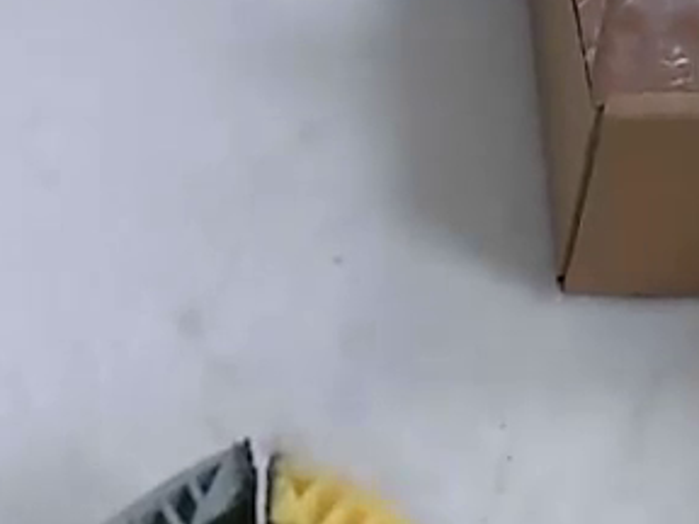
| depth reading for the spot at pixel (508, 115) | 0.311 meters. |
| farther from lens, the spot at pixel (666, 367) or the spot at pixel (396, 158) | The spot at pixel (396, 158). |
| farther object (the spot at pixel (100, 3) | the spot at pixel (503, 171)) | The spot at pixel (100, 3). |
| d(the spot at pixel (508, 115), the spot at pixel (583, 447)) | 0.107 meters. |
